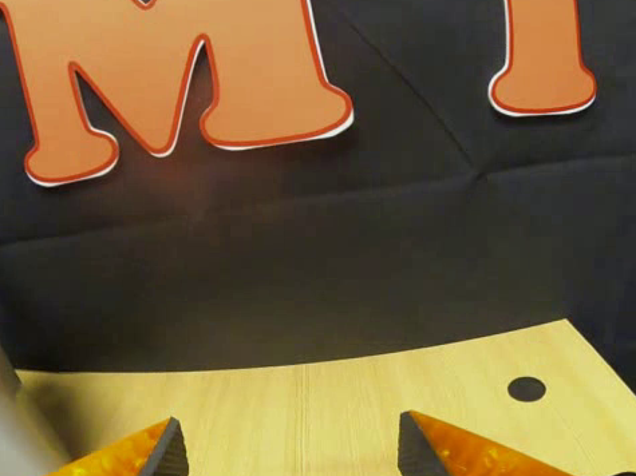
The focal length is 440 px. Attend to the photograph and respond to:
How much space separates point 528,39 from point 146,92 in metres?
0.408

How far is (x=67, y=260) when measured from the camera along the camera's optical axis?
1.499 ft

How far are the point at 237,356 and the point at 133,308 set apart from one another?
0.536 ft

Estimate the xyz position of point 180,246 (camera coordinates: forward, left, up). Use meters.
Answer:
(0.464, 0.154, -0.011)

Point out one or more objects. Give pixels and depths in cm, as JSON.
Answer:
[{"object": "pale wooden desktop", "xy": [300, 440], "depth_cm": 45.3}]

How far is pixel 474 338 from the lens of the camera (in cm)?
59.7

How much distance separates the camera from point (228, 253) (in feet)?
1.558

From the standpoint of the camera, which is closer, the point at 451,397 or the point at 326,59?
the point at 326,59

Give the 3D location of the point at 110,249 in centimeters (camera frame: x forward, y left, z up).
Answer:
(45.5, 23.9, -1.5)

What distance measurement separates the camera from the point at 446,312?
0.558 metres

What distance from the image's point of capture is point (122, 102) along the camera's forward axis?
36.8 centimetres

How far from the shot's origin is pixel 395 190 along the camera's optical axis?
17.96 inches

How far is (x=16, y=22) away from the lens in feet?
0.984

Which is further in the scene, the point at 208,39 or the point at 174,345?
the point at 174,345

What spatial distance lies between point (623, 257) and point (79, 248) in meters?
0.761

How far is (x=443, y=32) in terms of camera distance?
14.81 inches

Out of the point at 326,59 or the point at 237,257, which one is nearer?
the point at 326,59

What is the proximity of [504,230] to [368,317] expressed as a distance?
0.703 ft
